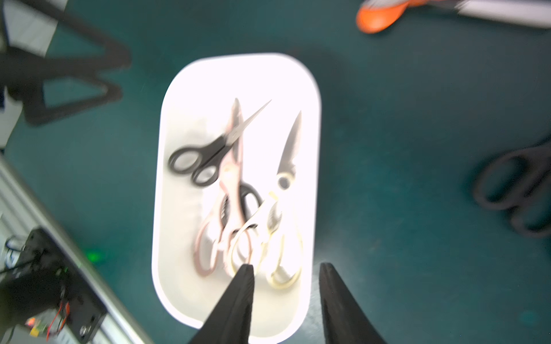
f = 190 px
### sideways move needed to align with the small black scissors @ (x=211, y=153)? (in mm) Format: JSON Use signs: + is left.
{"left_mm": 79}

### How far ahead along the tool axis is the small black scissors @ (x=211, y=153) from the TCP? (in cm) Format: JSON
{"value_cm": 15.1}

